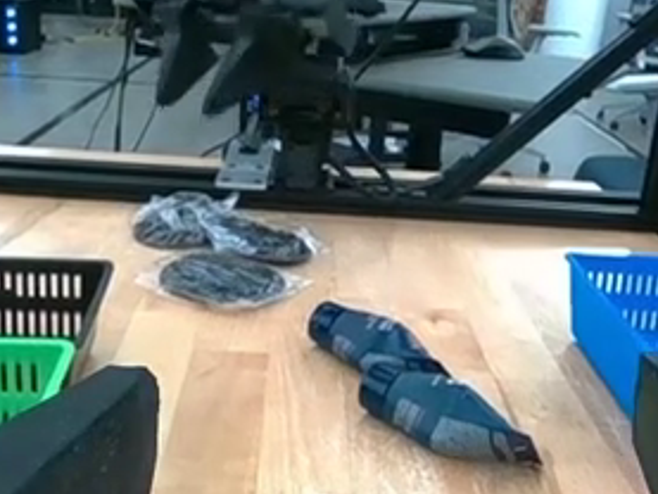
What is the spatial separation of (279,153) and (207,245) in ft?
0.512

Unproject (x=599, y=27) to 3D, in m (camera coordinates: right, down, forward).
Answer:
(1.314, -1.068, 3.741)

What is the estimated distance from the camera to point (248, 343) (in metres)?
0.492

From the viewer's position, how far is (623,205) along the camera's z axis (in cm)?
78.5

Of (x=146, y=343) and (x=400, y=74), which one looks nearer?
(x=146, y=343)

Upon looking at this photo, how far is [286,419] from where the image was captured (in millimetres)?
417

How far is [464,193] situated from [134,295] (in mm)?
369

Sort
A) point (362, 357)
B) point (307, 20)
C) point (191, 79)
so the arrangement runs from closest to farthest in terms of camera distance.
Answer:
point (362, 357) < point (307, 20) < point (191, 79)

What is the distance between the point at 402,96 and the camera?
1.147 m

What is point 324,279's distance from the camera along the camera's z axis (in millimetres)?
594

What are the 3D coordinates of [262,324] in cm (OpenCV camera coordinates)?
(-4.5, 5.2, 51.8)

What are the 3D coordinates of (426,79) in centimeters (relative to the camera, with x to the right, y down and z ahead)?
(15.2, -26.2, 120.8)

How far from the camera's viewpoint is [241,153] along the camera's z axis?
0.797m

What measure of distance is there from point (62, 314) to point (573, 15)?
3.760m

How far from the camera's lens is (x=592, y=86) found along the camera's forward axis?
28.57 inches

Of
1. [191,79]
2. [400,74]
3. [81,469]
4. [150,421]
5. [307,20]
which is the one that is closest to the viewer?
[81,469]

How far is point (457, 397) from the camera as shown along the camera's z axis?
39.3 cm

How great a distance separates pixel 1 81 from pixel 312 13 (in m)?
3.982

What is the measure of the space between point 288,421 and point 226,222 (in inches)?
10.99

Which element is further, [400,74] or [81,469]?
[400,74]

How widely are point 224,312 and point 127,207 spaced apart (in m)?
0.238

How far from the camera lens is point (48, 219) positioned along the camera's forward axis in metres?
0.678

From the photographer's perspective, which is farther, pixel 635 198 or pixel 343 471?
pixel 635 198
